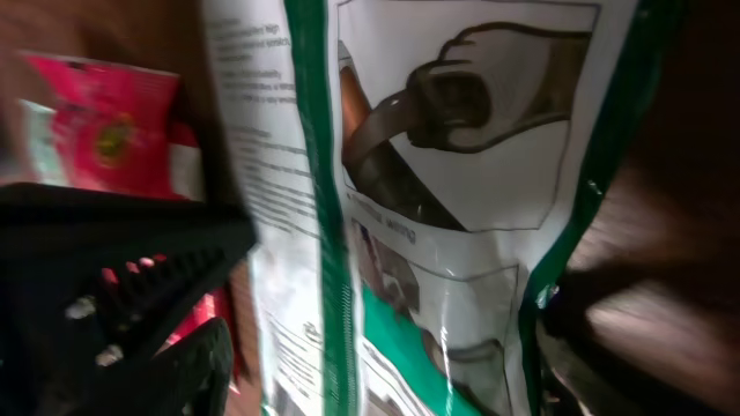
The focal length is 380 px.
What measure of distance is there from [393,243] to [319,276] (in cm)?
4.4

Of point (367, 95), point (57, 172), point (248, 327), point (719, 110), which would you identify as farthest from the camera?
point (57, 172)

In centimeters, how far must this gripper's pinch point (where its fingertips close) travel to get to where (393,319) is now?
2.1

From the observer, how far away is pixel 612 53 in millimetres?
64

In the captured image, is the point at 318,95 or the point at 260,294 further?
the point at 260,294

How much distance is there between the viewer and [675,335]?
7.4 centimetres

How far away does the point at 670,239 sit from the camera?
0.070 meters

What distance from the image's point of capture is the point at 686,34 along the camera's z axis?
61 millimetres

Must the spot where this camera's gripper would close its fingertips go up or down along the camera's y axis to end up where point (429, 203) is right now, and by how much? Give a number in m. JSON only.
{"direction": "up", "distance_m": 0.035}

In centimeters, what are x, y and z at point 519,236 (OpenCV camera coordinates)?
(3.4, 0.7, 8.2)

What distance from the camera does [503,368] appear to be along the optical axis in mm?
96

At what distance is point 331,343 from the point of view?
0.146m

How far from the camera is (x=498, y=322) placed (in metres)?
0.092

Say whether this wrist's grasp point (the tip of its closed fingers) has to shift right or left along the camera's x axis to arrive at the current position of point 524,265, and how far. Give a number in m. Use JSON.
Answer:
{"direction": "right", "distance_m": 0.036}

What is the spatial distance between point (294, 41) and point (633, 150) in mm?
91

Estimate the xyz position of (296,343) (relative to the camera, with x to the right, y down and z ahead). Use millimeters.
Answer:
(-31, 60, 164)

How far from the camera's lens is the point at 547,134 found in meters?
0.073

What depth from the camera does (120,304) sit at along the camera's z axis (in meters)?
0.120

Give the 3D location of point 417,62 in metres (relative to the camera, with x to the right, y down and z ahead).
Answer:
(0.012, -0.033, 0.085)

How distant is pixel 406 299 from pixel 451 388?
2.7cm

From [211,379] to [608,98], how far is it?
0.325 ft

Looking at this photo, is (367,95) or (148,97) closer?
(367,95)

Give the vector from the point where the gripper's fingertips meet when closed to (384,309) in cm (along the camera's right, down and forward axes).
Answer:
(0.6, -0.3, 2.1)

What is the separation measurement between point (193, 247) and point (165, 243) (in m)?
0.010

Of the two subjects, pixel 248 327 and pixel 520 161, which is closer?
pixel 520 161

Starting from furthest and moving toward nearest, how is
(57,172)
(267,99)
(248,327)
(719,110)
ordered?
(57,172) > (248,327) > (267,99) > (719,110)

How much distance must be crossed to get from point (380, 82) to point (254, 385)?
185 millimetres
